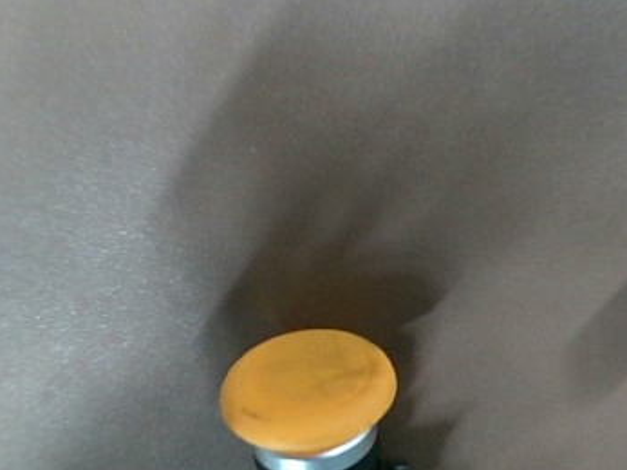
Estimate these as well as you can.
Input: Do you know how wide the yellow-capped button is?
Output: Around 37 millimetres.
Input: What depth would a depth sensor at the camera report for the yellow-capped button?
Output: Around 149 millimetres.
